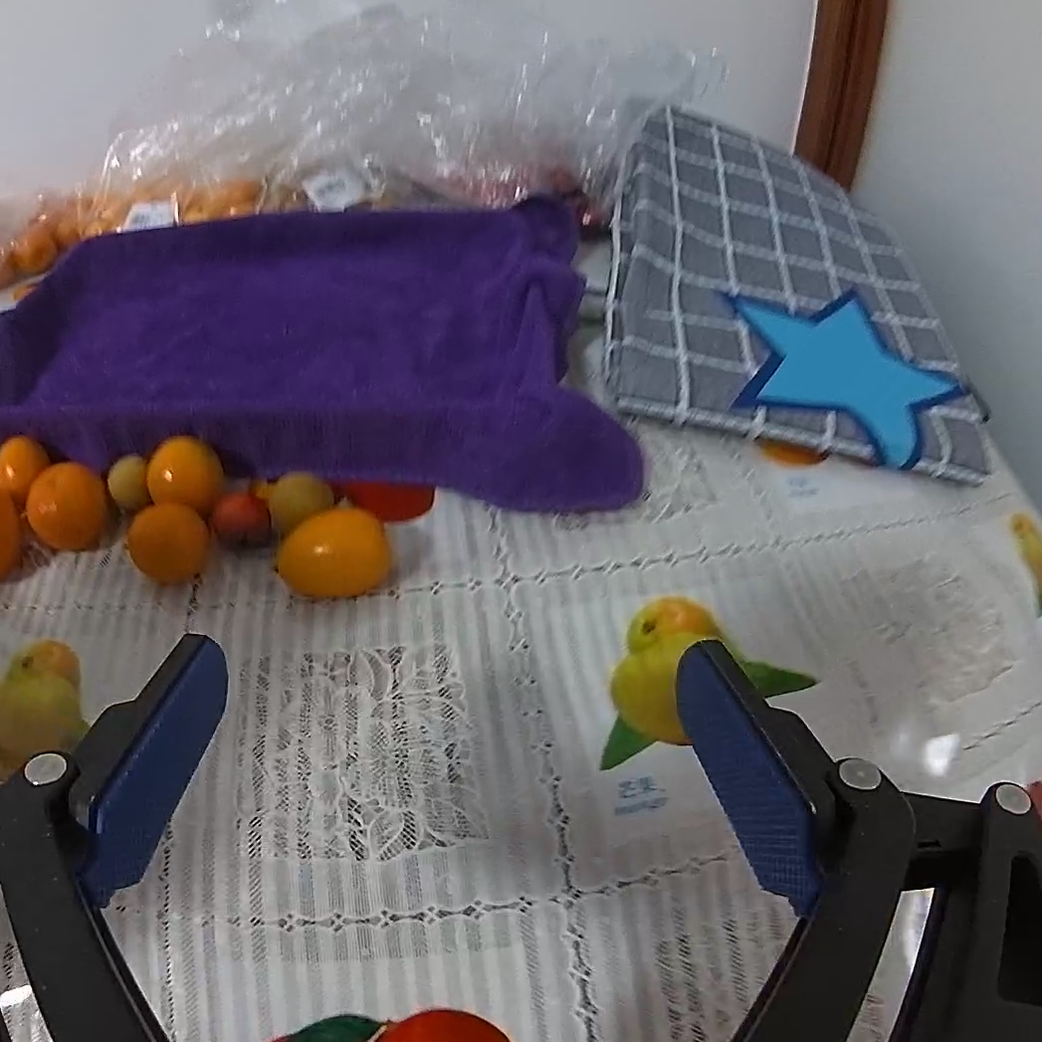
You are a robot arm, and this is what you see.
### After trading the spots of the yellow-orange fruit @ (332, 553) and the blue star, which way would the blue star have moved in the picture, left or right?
left

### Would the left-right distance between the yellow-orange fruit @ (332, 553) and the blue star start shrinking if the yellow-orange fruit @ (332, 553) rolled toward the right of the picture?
yes

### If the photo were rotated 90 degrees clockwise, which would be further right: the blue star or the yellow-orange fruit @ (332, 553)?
the blue star

